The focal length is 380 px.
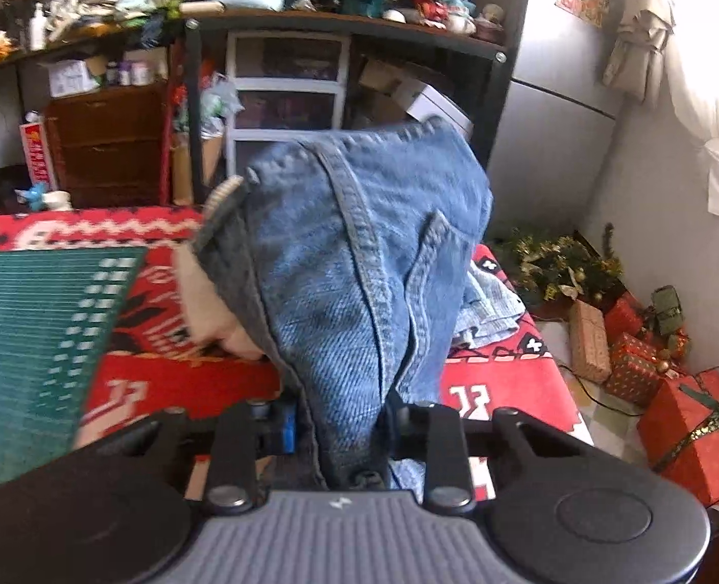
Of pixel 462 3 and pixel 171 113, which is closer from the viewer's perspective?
pixel 462 3

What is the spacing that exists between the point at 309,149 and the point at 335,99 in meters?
1.369

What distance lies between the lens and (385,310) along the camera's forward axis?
121 mm

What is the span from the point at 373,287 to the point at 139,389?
152 millimetres

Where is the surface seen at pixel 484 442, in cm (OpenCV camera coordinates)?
(3.1, 3.7, 8.5)

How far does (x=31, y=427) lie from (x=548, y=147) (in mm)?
1400

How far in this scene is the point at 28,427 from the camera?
0.464 feet

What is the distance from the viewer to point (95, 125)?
1047 millimetres

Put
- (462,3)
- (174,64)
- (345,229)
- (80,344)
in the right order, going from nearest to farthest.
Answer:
(345,229), (80,344), (462,3), (174,64)

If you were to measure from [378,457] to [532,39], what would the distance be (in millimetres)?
1238

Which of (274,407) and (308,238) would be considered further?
(308,238)

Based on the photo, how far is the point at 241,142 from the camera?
137.3 cm

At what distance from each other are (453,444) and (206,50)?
4.885 ft

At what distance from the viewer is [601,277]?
3.831 ft

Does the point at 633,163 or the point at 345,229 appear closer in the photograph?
the point at 345,229

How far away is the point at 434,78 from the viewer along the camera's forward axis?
110.7 centimetres

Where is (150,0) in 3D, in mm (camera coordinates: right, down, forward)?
(-697, -1008, 855)

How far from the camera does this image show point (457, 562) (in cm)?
4.1

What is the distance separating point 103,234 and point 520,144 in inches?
47.22

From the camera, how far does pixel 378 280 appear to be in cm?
12.4

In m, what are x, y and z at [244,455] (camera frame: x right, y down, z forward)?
(-0.022, 0.032, 0.067)

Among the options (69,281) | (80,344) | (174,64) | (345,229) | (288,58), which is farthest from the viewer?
(288,58)

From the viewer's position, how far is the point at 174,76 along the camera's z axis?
1022mm
